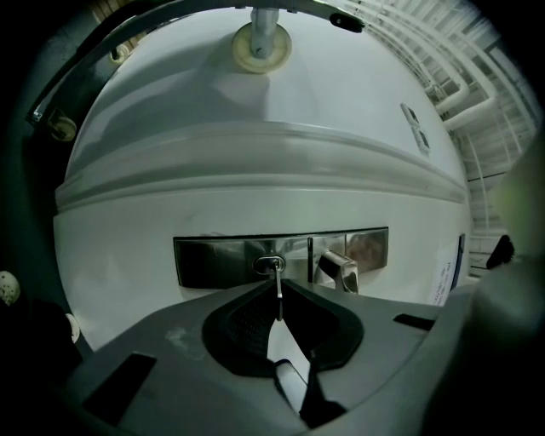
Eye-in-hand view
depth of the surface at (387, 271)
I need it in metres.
0.174 metres
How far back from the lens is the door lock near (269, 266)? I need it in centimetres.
14.0 centimetres
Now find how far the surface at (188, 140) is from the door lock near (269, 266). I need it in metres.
0.210 metres
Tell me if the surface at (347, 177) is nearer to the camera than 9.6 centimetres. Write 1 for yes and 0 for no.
0
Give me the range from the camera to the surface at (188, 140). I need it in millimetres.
154 millimetres
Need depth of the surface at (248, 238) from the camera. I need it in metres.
0.142 metres
